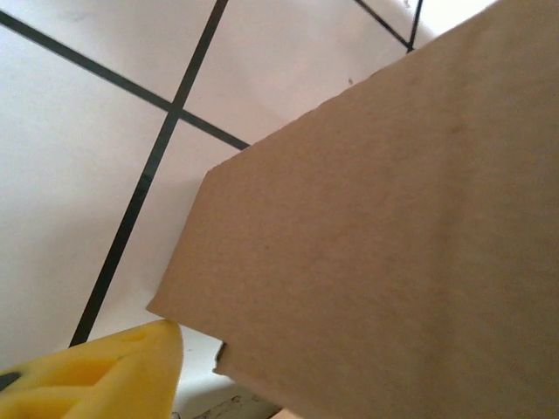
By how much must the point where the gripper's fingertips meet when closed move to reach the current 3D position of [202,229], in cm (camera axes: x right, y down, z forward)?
(-2.4, -2.9, 0.9)

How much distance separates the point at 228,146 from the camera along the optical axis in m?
0.128

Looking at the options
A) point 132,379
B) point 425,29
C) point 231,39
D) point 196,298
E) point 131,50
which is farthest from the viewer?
point 425,29

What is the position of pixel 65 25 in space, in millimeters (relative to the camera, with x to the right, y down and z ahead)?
(-64, -56, 103)

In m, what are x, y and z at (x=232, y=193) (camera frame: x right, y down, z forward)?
(-0.012, -0.005, 0.096)

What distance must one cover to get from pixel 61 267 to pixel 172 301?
33 mm

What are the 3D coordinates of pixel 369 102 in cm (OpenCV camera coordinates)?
(1.7, -2.0, 6.3)

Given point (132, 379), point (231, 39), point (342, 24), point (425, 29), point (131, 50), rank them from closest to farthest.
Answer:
point (132, 379) < point (131, 50) < point (231, 39) < point (342, 24) < point (425, 29)

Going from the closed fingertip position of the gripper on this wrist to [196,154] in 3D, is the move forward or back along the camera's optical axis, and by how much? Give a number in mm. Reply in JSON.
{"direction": "forward", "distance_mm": 27}

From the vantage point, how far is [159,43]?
0.118m

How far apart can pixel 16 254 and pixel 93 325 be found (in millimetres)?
28

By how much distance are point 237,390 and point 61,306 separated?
6.5 centimetres

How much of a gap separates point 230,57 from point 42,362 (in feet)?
0.371

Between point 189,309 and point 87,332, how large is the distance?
0.126 ft

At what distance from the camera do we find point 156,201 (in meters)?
0.113

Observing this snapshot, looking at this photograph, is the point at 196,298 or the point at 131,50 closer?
the point at 196,298

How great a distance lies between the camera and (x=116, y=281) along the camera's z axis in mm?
105

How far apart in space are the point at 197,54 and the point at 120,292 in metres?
0.086

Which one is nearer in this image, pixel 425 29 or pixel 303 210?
pixel 303 210

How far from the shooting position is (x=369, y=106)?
2.48 inches

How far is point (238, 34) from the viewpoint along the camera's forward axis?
0.134 metres

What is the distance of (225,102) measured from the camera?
12.9cm

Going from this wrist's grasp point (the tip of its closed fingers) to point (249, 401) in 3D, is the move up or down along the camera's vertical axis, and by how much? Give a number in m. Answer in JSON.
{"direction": "down", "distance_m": 0.034}

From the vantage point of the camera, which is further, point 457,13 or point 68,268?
point 457,13

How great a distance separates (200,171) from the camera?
0.121 m

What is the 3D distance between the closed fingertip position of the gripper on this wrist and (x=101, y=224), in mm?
63

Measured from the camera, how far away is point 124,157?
0.109 meters
